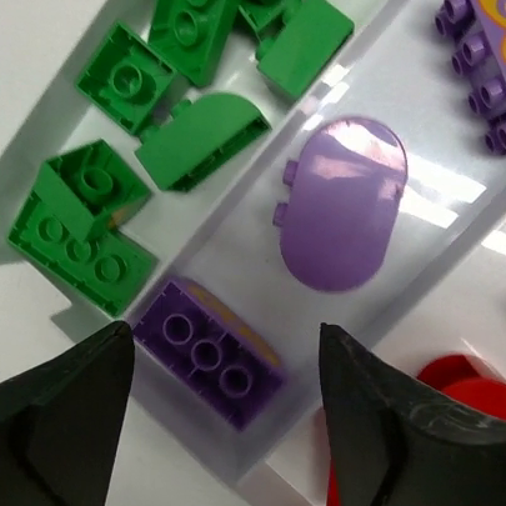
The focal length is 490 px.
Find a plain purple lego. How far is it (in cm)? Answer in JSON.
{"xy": [346, 180], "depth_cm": 16.9}
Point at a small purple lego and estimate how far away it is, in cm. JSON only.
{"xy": [496, 19], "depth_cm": 15.7}
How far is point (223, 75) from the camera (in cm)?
20.6
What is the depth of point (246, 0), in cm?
18.2
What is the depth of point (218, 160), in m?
0.206
